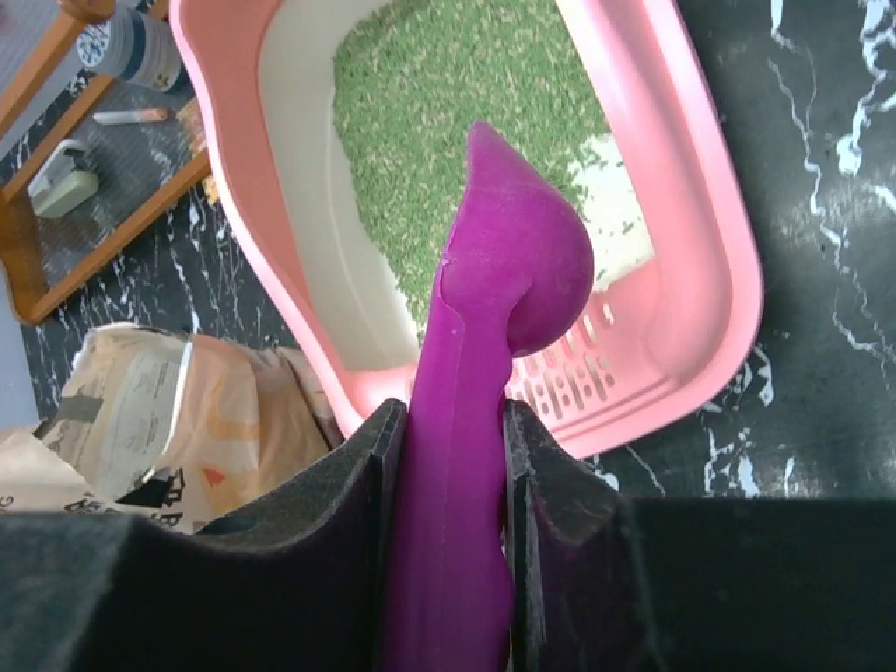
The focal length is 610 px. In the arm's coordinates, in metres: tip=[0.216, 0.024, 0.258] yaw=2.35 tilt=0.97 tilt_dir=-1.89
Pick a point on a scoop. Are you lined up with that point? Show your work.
Scoop: at (513, 283)
Going straight down, the gripper lands at: (653, 365)
Gap right in the image ≈ 0.005 m (as if seen from straight overhead; perspective puts the point's pixel left of the landing spot)
Gap up in the image ≈ 0.032 m
Image right, in the arm's axes = (cos(yaw), sin(yaw)) = (cos(2.35), sin(2.35)) = (-0.703, 0.711)
Image up, in the arm's axes = (-sin(yaw), cos(yaw)) = (-0.711, -0.703)
Move = gap right × image right + gap up × image up = 0.005 × (-0.703, 0.711) + 0.032 × (-0.711, -0.703) = (-0.026, -0.019) m
Goal = tip + move = (0.216, 0.024) + (-0.026, -0.019) = (0.190, 0.005) m
Distance to move = √((-0.026)² + (-0.019)²) = 0.032 m
Lined up (within 0.02 m)? 0.032 ≥ 0.02, so no
